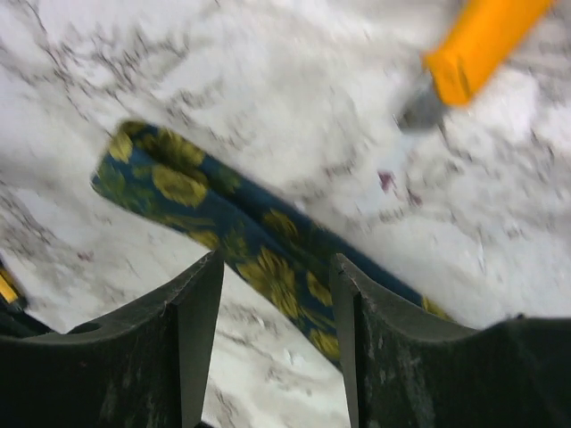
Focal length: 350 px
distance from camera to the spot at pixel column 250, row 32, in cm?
16.8
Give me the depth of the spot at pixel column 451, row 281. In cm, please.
17.6
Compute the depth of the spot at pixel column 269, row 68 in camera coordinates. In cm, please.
17.0
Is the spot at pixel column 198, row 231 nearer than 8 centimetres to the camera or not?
nope
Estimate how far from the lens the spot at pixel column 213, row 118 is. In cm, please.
18.4
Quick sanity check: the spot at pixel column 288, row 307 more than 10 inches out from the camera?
nope
